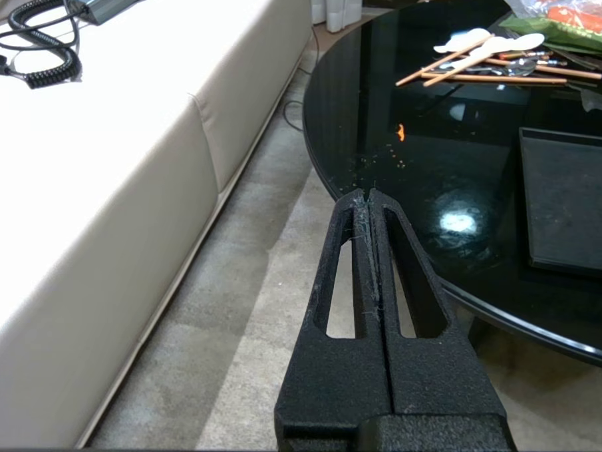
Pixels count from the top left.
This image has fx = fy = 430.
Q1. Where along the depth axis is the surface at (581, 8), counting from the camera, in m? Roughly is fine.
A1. 0.80 m

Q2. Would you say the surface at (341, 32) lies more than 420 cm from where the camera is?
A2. no

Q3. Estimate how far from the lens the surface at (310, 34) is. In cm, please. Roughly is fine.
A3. 159 cm

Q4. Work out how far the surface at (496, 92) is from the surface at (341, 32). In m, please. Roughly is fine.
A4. 1.64 m

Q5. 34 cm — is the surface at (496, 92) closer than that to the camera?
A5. no

